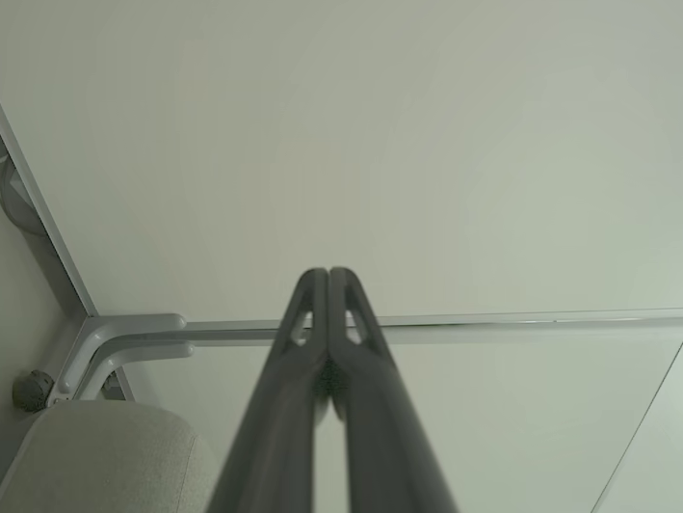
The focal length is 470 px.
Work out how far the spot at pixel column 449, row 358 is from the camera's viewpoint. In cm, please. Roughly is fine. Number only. 98
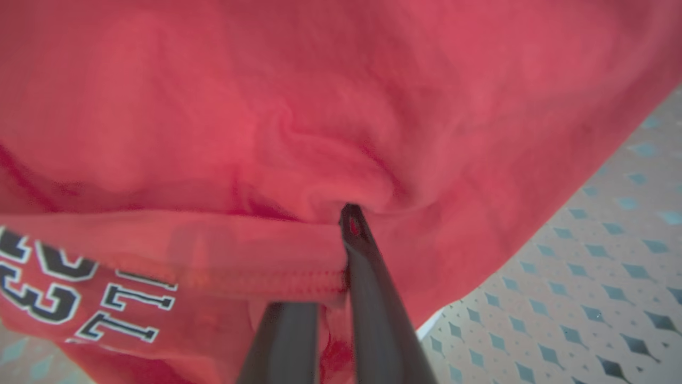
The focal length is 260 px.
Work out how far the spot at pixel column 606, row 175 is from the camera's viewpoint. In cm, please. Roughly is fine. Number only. 22
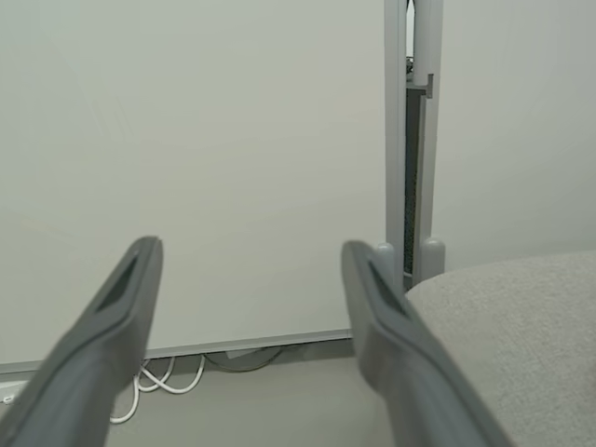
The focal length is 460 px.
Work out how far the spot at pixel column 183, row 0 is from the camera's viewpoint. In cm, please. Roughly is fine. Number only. 60
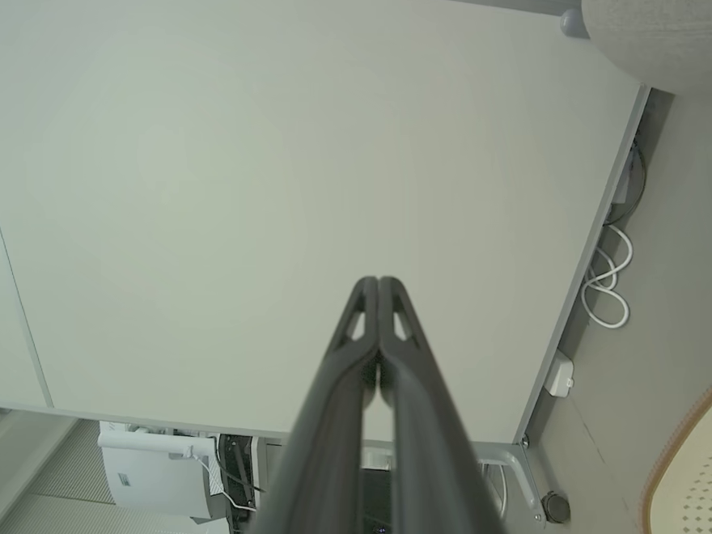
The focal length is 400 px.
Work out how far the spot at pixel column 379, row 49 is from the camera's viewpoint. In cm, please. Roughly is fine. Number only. 63
